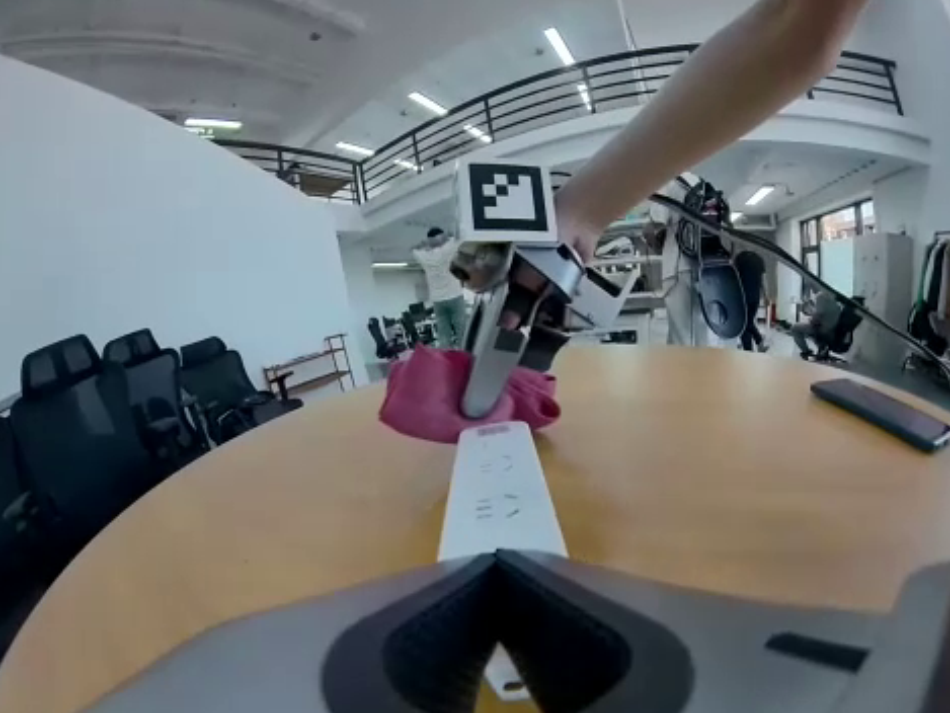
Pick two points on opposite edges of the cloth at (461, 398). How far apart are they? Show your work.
Actual span ≈ 14.7 cm
Opposite edges: (387, 384), (558, 418)
Apparent span = √((558 − 387)² + (418 − 384)²) = 174 px
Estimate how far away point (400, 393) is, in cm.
22.2
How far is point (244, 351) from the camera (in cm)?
195.0
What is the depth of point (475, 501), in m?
0.14
